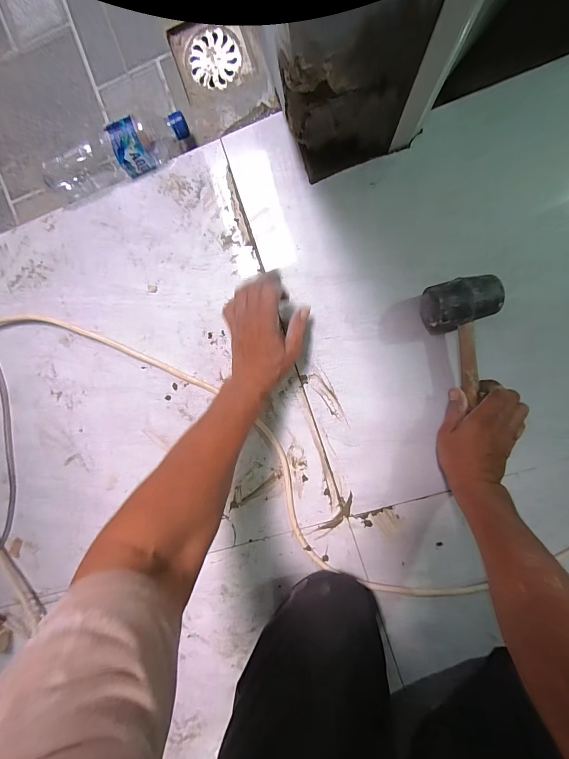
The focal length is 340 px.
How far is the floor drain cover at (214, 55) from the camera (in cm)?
50.9
